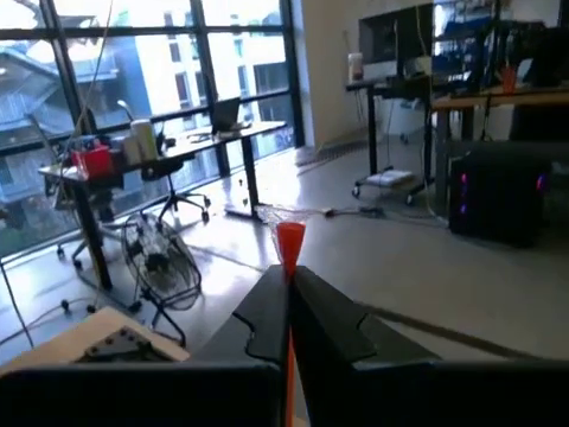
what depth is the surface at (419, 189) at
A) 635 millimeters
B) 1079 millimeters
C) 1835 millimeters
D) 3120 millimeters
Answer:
D
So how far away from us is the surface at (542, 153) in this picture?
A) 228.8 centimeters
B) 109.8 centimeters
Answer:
A
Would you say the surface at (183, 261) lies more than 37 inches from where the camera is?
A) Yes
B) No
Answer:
A
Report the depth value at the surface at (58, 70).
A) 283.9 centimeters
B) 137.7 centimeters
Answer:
A
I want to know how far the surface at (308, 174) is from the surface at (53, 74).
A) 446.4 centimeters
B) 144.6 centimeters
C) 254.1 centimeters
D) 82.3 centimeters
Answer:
C
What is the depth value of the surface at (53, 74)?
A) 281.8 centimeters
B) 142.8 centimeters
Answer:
A
